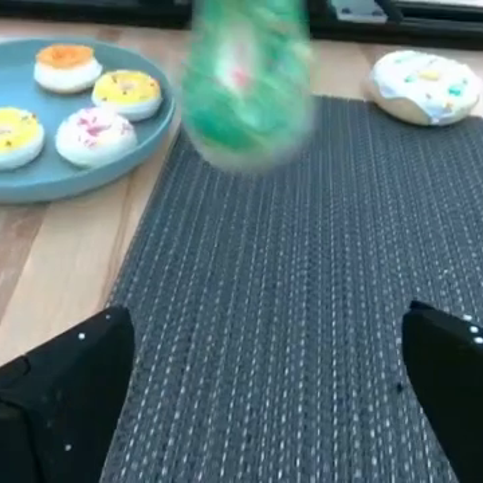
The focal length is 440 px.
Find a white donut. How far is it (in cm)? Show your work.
Position in the image: (421, 86)
Edge pixels: (369, 75), (476, 102)
Apparent size = sqrt((476 - 369)**2 + (102 - 75)**2) = 110 px
Actual size ~ 7.9 cm
Depth = focal length * actual size / apparent size = 440 * 7.9 / 110 = 31.6 cm
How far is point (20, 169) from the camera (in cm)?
25.7
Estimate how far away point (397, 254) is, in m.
0.237
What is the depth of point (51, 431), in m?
0.065
